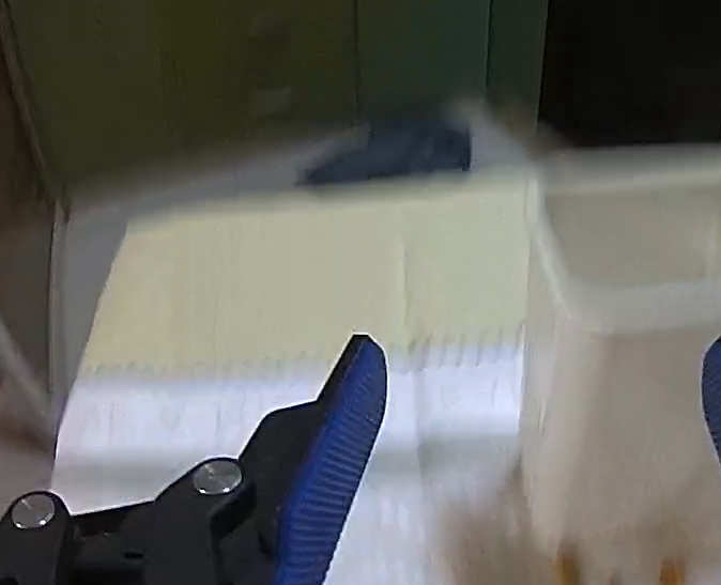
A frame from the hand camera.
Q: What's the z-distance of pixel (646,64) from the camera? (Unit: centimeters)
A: 118.9
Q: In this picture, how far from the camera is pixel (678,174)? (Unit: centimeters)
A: 19.9
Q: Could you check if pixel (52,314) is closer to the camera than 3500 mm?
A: Yes
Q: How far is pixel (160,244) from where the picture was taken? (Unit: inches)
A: 18.0
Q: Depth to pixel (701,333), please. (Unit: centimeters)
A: 16.1
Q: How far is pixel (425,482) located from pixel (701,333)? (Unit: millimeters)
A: 177
